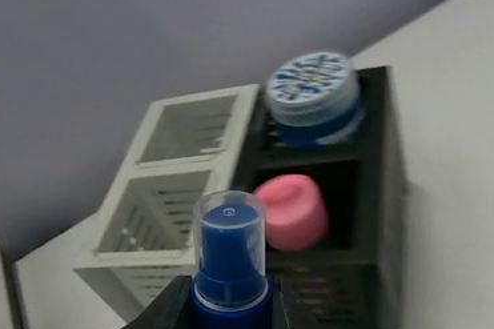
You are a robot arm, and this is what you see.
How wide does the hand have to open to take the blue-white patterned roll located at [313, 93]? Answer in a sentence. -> The span of the blue-white patterned roll located at [313, 93] from edge to edge is 62 mm.
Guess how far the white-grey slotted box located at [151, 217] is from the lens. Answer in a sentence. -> From the viewpoint of this photo, the white-grey slotted box located at [151, 217] is 435 mm away.
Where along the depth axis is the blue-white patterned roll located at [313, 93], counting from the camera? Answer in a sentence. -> From where the picture was taken, the blue-white patterned roll located at [313, 93] is about 352 mm away.
